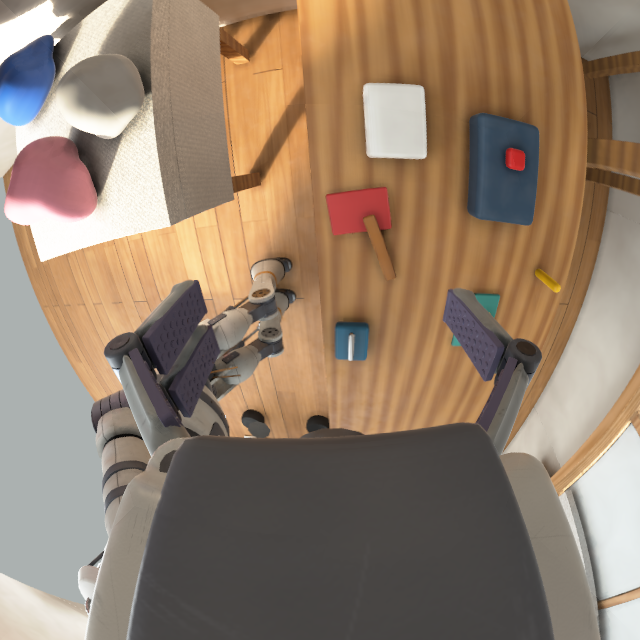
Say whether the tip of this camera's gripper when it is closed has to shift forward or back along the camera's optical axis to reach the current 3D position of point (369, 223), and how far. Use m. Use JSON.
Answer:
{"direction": "forward", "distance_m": 0.304}

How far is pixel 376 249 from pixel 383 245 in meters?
0.014

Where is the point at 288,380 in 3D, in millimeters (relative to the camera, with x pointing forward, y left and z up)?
(1706, 200, -383)

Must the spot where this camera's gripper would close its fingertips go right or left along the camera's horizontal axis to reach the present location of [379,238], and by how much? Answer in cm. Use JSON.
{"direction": "right", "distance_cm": 9.9}

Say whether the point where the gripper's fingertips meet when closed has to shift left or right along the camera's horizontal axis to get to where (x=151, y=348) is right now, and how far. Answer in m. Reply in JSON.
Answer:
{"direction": "left", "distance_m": 0.063}

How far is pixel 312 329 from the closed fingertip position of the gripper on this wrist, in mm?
1340

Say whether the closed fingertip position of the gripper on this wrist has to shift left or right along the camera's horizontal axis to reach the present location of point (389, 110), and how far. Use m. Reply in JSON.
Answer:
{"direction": "right", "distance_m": 0.095}

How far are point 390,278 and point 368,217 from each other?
0.405ft

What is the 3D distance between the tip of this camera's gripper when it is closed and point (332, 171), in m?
0.371

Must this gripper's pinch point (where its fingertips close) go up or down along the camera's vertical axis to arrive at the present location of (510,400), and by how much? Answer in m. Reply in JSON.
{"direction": "down", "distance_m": 0.029}

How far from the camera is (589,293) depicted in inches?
41.79

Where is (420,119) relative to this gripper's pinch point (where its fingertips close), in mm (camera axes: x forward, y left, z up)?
(170, -141, 283)

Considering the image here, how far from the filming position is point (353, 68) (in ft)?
1.012

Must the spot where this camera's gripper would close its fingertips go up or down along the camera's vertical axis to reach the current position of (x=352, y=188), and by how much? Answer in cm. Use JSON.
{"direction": "up", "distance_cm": 21.6}

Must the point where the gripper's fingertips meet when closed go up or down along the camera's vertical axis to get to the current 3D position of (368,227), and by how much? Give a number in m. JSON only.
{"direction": "up", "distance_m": 0.151}

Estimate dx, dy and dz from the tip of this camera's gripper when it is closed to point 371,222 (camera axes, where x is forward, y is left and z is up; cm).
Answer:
(30.3, -8.3, 15.9)

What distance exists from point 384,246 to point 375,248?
0.016m

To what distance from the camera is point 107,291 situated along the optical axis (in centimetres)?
153.1

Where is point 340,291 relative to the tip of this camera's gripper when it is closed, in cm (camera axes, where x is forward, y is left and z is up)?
(39.9, -3.6, 5.1)

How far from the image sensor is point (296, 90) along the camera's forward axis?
2.788 feet
